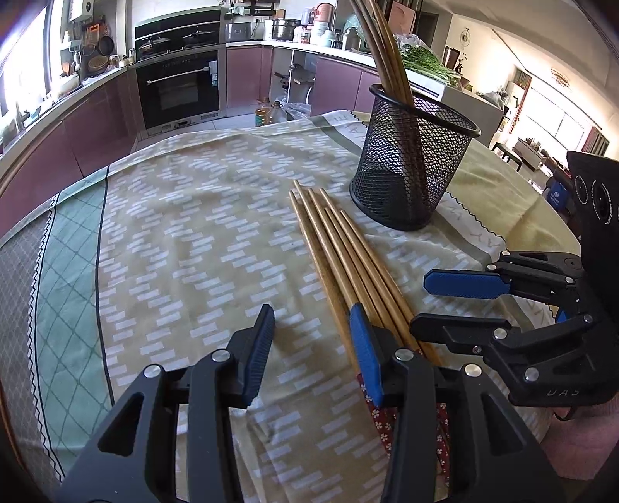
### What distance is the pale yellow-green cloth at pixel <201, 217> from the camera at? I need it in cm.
Somewhere near 16.9 cm.

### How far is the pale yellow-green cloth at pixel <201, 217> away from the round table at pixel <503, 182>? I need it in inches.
Estimated: 17.5 in.

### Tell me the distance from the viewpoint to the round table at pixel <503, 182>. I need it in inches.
I'd say 11.8 in.

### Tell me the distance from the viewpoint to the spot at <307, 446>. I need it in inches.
I'd estimate 3.4 in.

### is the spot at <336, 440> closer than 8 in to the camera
Yes.

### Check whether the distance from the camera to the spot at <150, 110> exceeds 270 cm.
No.

